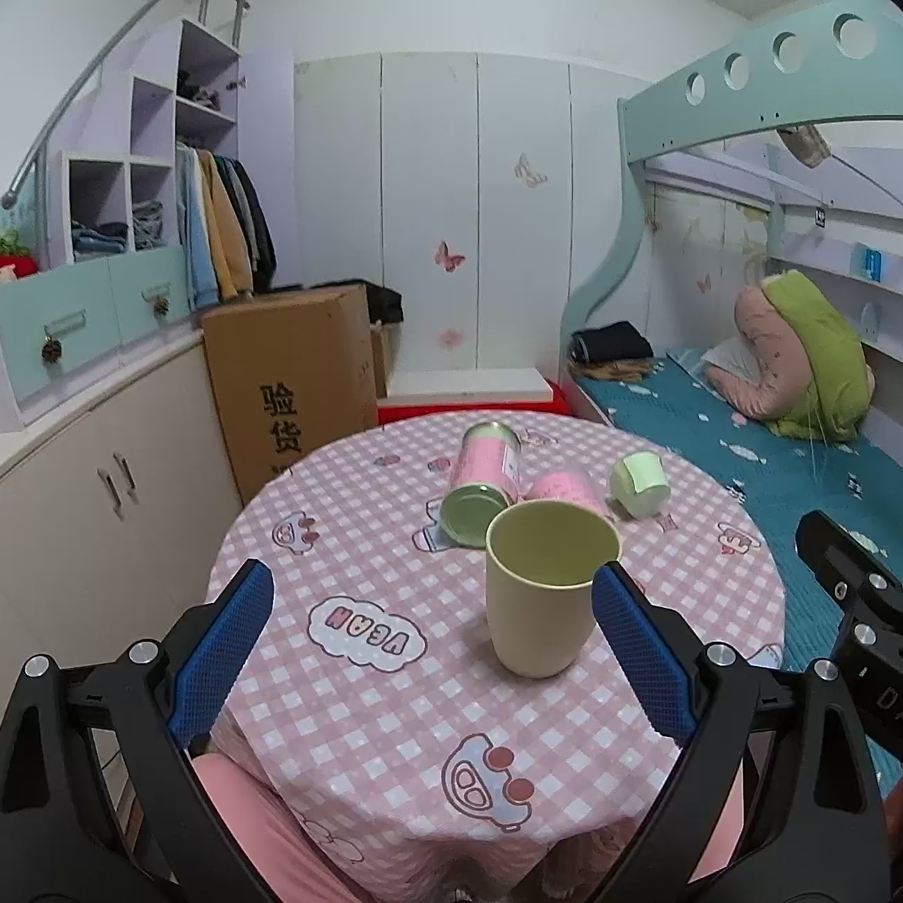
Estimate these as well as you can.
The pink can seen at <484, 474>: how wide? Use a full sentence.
For the pink can seen at <484, 474>, the width is 6.3 centimetres.
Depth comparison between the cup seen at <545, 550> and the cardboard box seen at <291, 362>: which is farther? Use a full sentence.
Between the cup seen at <545, 550> and the cardboard box seen at <291, 362>, the object deeper in the scene is the cardboard box.
